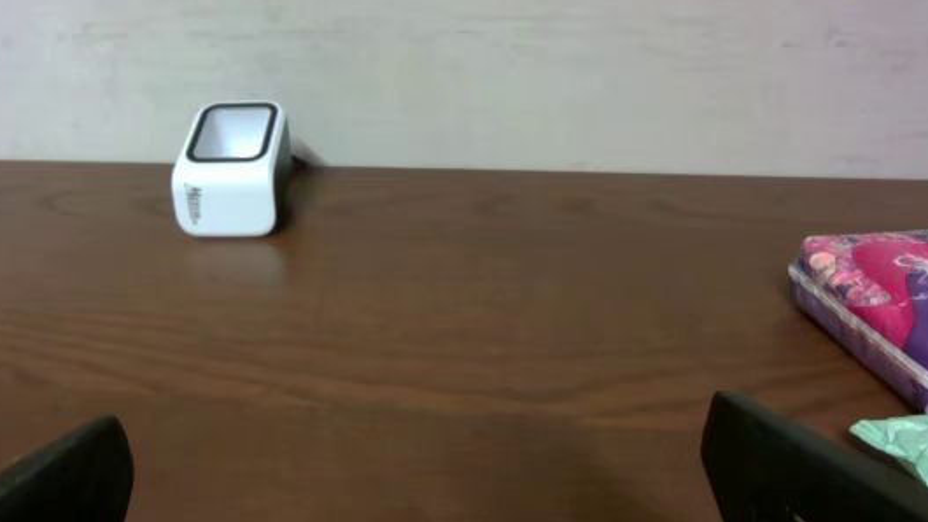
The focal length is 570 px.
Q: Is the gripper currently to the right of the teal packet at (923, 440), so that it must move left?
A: no
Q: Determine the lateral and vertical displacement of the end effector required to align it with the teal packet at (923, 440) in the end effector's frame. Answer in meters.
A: It's 0.250m right and 0.126m down in the gripper's frame.
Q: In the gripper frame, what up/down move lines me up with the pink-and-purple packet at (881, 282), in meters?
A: It's 0.085m down in the gripper's frame.
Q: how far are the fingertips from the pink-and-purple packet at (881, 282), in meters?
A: That's about 0.367m.
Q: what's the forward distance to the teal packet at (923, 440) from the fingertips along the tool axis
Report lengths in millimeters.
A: I'd say 139mm.
